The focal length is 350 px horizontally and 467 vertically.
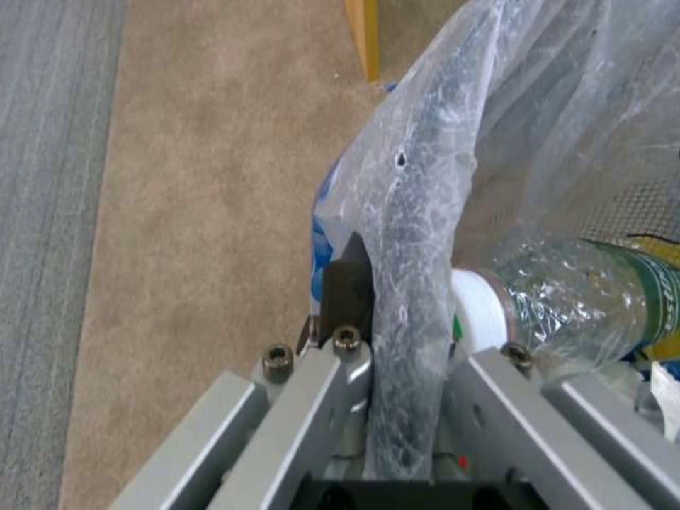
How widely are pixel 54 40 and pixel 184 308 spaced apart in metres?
0.84

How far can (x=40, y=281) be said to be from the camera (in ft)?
1.96

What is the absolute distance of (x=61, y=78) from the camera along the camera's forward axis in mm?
844

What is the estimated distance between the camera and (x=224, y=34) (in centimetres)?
80.3

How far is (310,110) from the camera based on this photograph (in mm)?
658

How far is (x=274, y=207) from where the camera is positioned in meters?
0.58

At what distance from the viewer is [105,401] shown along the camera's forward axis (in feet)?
1.61

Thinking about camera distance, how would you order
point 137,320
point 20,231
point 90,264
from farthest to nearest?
point 20,231 > point 90,264 > point 137,320

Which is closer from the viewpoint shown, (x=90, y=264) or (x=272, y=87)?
(x=90, y=264)

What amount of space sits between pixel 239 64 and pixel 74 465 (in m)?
0.62

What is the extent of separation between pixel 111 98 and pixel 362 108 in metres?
0.58

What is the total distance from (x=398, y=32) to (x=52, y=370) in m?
0.76

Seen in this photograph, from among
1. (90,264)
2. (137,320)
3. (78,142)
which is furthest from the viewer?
(78,142)

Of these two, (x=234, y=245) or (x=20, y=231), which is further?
(x=20, y=231)

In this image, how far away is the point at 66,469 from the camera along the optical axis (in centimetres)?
46.3

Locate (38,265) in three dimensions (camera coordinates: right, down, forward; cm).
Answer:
(-54.0, 1.3, 61.1)

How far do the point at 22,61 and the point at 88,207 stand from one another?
21.70 inches

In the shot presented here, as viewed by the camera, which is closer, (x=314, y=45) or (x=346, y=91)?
(x=346, y=91)

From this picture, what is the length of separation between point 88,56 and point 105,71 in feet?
0.32

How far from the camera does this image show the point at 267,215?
0.58 m

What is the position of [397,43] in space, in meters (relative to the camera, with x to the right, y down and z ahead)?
(0.115, -0.319, 0.689)

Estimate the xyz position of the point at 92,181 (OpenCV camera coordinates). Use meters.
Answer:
(-0.487, -0.110, 0.673)

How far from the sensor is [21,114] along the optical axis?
0.81m
